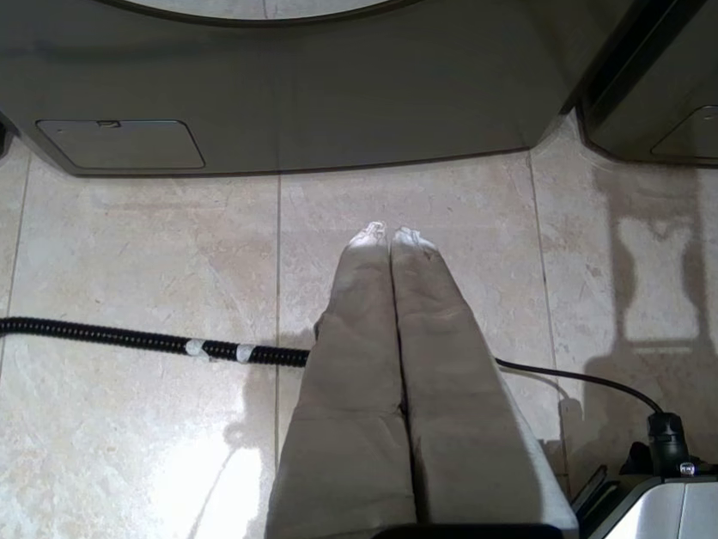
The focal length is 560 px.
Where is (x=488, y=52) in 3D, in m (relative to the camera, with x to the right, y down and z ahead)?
(0.118, -0.199, 0.525)

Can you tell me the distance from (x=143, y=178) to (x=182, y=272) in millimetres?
138

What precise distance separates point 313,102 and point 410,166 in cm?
20.5

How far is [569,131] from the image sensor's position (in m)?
0.761

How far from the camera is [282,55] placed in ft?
1.623

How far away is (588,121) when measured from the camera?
731mm

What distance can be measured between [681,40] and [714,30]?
29mm

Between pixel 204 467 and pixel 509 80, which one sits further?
pixel 204 467

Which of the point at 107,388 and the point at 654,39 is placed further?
the point at 107,388

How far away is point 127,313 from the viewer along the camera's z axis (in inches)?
26.34

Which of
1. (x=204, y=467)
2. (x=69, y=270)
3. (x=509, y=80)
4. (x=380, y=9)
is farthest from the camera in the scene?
(x=69, y=270)

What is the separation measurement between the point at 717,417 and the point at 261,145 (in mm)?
616

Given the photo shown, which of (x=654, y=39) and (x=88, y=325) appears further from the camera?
(x=88, y=325)

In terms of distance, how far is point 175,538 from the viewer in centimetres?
60.3

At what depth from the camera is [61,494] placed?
612mm

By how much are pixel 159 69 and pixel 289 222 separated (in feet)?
0.852

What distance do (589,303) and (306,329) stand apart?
34.8cm

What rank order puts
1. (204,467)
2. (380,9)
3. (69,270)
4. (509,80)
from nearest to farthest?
(380,9), (509,80), (204,467), (69,270)

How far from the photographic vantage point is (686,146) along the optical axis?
68.9cm

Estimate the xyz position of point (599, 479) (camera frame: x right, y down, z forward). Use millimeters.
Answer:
(257, 225, 604)

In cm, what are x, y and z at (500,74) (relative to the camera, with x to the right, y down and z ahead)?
(13.8, -19.2, 56.1)

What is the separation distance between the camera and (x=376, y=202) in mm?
723

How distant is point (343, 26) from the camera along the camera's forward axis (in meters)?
0.466
